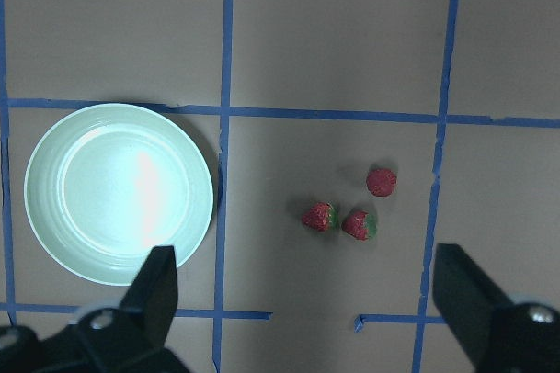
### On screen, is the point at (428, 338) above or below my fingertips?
Below

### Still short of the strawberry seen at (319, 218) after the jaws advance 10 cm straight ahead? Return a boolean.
True

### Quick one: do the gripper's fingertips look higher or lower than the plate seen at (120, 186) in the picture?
Lower

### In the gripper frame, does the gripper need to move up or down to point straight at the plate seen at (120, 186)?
down

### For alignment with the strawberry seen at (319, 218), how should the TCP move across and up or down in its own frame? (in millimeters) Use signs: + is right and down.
[31, 88]

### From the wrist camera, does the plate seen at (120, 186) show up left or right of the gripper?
left

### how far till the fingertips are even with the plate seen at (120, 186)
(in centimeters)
29.7

